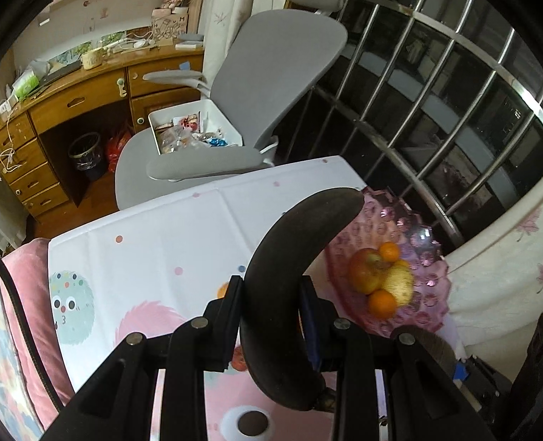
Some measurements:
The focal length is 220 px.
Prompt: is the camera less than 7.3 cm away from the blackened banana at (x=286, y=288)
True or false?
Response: false

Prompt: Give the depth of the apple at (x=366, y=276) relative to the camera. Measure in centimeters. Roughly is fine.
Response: 28 cm

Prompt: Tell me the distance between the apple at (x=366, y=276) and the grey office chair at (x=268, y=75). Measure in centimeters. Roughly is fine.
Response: 51 cm

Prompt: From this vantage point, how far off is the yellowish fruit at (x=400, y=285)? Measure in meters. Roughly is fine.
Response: 0.28 m

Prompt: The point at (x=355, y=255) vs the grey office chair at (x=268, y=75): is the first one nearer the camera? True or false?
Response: true

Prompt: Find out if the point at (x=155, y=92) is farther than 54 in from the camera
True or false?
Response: false

